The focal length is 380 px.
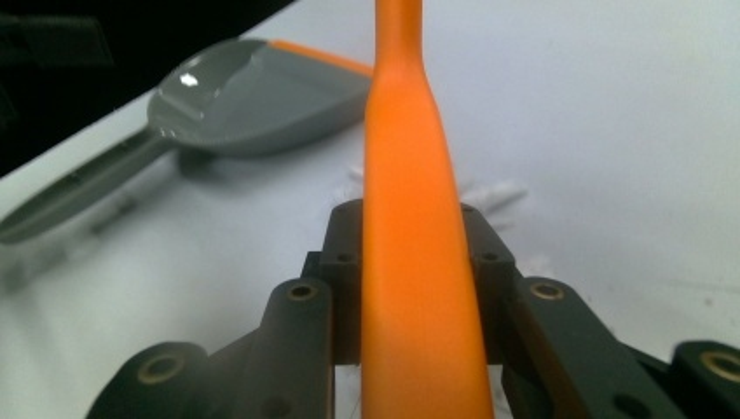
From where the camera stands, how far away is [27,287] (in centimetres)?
23.7

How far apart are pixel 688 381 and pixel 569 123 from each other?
0.591 feet

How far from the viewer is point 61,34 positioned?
19.7cm

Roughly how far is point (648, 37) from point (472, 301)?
0.26 metres

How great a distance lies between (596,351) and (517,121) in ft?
0.61

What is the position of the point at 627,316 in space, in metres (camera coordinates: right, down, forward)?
(0.094, 0.039, 0.137)

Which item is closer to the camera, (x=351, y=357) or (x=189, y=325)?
(x=351, y=357)

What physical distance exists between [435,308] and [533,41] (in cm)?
26.0

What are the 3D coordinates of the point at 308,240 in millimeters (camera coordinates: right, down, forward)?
(-32, 16, 201)

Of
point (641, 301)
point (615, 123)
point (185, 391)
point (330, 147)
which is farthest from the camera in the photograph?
point (330, 147)

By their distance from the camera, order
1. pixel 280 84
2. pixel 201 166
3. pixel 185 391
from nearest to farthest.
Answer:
1. pixel 185 391
2. pixel 201 166
3. pixel 280 84

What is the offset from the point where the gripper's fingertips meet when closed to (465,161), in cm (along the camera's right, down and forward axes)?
(4.4, -3.2, 9.6)

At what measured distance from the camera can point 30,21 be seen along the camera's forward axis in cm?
19.5

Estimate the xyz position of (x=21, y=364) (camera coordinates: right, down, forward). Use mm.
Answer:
(-183, 82, 199)

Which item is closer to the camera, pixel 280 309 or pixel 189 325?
pixel 280 309

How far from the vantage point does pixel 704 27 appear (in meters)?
0.23

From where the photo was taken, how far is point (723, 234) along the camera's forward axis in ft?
0.48

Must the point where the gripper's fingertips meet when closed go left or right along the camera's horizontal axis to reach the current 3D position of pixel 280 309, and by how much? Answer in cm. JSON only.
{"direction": "left", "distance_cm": 2.5}

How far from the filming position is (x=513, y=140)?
209mm

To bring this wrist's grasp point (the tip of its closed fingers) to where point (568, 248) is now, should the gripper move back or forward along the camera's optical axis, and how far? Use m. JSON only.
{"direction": "forward", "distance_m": 0.048}

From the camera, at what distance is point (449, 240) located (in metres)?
0.08

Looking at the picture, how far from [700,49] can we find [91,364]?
37.1 centimetres

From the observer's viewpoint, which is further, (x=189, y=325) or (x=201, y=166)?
(x=201, y=166)

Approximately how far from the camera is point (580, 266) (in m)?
0.15

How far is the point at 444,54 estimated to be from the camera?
0.28m

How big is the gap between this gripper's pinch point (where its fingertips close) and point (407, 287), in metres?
0.04

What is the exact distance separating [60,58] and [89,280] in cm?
12.6
